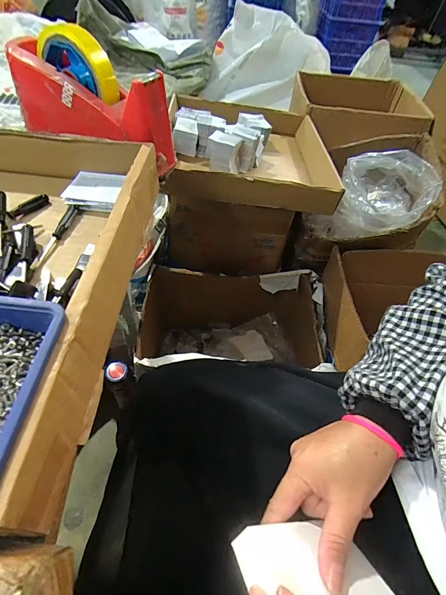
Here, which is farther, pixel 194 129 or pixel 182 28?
pixel 182 28

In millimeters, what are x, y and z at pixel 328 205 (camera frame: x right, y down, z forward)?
(207, -180, 626)

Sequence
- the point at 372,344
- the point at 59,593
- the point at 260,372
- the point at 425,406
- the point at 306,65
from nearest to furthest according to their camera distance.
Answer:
the point at 59,593 → the point at 425,406 → the point at 372,344 → the point at 260,372 → the point at 306,65

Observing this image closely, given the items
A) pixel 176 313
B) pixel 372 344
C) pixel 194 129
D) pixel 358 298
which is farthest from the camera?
pixel 176 313

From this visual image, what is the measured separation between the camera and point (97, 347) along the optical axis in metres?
0.231

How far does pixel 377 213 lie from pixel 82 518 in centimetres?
100.5

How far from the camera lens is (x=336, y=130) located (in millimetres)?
908

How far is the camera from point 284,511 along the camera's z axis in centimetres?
24.8

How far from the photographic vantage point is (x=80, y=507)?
812 mm

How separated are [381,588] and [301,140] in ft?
2.882

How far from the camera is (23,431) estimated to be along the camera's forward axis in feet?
0.528

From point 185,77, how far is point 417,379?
1.275 m

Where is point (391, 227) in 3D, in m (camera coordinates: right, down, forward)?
(0.384, -0.158, 0.726)

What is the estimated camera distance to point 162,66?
1155 mm

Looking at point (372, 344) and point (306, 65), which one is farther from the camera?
point (306, 65)

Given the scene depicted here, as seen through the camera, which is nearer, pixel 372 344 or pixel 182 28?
pixel 372 344

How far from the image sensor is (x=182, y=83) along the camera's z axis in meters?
1.156

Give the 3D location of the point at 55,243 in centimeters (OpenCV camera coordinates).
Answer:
(-16.3, -5.2, 31.1)

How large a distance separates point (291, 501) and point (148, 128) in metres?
0.382

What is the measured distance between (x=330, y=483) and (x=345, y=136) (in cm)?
95.8

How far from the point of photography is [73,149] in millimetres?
352

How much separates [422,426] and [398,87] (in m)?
1.170

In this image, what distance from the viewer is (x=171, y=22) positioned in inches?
82.93
